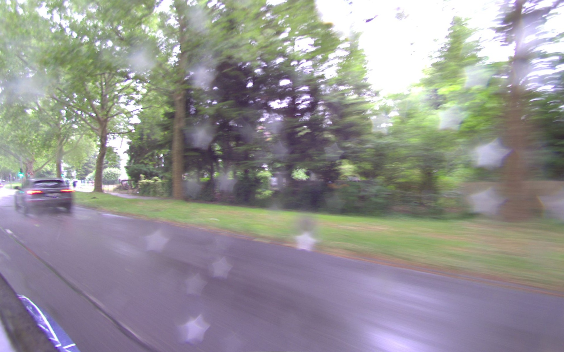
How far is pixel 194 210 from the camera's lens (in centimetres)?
1123

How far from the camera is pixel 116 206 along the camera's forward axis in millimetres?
14306

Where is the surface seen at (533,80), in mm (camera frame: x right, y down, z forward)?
(5638, -2020, 6454)

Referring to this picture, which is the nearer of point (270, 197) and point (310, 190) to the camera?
point (310, 190)

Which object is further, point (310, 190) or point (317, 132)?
point (310, 190)

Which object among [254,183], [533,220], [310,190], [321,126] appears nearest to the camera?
[533,220]

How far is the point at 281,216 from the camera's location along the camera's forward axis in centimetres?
938

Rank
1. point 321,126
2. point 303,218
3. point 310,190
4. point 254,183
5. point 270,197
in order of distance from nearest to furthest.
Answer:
point 303,218
point 321,126
point 310,190
point 270,197
point 254,183

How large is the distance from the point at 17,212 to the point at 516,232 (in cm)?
1857

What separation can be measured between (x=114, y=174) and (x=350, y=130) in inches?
2659

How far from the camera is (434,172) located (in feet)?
50.0

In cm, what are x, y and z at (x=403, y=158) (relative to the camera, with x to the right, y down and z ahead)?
(662, -84, 1537)

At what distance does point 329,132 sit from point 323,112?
263 cm

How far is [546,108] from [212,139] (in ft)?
63.4

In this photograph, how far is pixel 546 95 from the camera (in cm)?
1412

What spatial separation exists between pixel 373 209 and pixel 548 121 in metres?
9.88

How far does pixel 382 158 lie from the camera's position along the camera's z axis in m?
15.5

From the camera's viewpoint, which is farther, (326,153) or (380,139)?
(380,139)

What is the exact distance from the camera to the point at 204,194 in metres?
24.4

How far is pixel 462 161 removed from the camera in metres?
14.4

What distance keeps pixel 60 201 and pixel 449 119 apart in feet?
62.6

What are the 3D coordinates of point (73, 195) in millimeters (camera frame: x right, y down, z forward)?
(-9071, 900, 13029)

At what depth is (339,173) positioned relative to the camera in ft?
54.7
